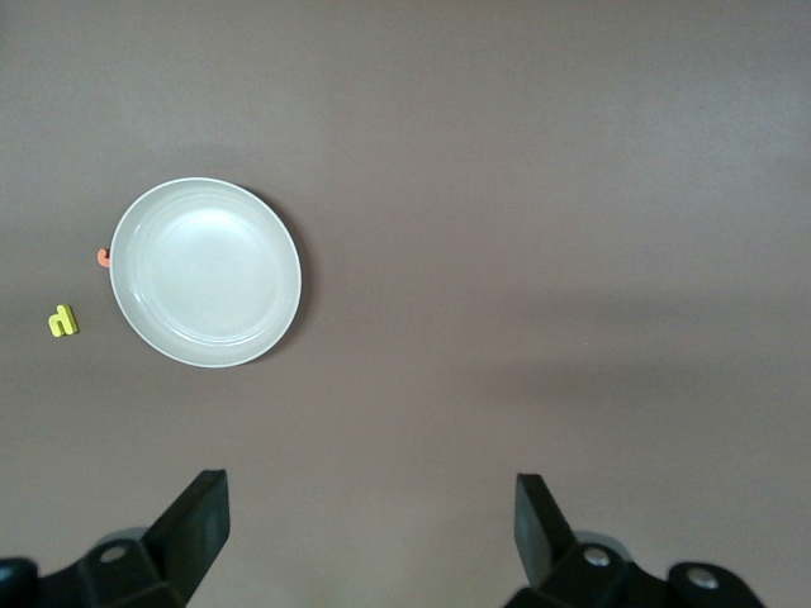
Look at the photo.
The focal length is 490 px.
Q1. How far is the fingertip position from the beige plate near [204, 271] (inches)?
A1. 16.8 inches

